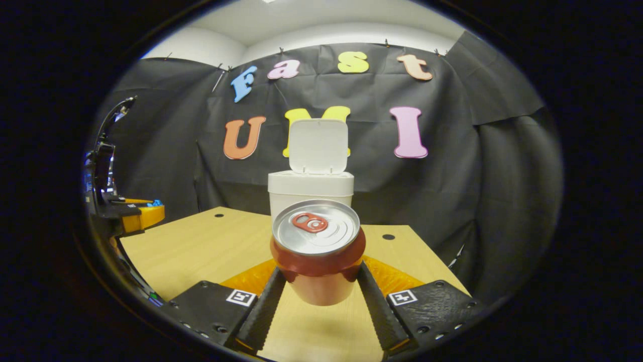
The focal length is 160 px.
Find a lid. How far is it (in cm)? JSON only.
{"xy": [318, 146], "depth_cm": 49.3}
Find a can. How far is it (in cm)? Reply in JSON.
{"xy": [318, 240], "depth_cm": 9.3}
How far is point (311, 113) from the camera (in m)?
0.750
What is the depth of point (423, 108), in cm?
58.4
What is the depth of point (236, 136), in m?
0.838
